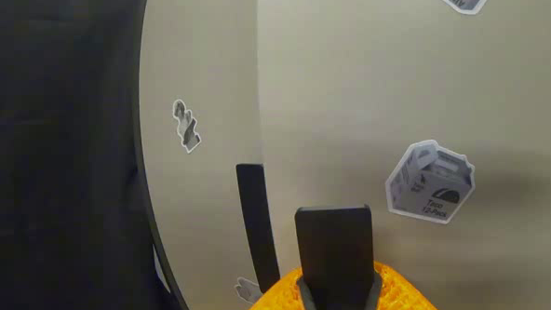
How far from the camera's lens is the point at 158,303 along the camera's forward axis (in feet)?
2.587

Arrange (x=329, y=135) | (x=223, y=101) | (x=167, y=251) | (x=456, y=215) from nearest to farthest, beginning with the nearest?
1. (x=456, y=215)
2. (x=329, y=135)
3. (x=223, y=101)
4. (x=167, y=251)

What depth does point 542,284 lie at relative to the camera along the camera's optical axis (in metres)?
0.120

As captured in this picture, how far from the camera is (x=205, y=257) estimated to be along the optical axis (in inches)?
13.18

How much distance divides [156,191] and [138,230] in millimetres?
558

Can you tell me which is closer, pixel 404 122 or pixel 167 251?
pixel 404 122

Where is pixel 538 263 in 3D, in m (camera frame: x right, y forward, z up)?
(0.158, 0.122, -0.084)

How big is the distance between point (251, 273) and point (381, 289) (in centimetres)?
20.7

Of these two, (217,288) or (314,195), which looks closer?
(314,195)

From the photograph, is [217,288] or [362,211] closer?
[362,211]

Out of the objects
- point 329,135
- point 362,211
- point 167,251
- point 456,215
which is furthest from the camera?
point 167,251

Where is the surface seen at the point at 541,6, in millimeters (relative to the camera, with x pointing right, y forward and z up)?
(147, 100, 98)

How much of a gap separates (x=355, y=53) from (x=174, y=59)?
22.2 cm

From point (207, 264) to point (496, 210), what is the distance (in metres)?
0.313

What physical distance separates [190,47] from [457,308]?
0.360 meters

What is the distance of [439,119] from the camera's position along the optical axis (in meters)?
0.150

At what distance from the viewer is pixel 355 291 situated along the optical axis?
0.121 meters

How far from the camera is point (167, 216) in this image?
0.363 metres

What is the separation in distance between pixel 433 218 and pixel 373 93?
0.312ft

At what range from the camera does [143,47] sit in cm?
35.2

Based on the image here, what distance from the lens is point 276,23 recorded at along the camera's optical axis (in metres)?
0.202

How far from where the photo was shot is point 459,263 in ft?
0.500

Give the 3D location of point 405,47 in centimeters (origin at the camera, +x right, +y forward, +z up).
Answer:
(7.5, 15.6, 7.4)
